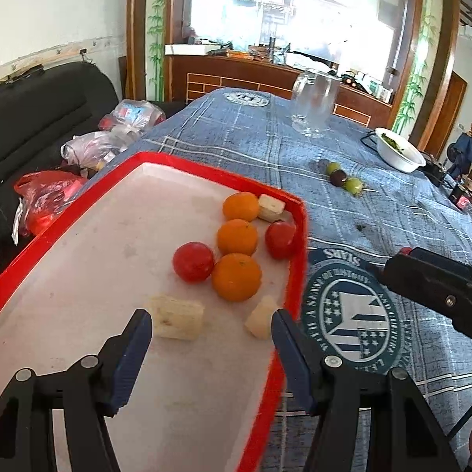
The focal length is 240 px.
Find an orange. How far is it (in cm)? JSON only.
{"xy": [237, 275], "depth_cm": 16.6}
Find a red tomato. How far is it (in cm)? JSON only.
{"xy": [193, 260], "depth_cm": 17.2}
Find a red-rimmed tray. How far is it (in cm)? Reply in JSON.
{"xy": [202, 405], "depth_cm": 12.7}
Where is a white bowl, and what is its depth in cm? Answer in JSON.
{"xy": [405, 162], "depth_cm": 38.0}
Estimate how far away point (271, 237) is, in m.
0.205
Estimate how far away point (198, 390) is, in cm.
13.3
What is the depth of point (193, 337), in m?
0.145
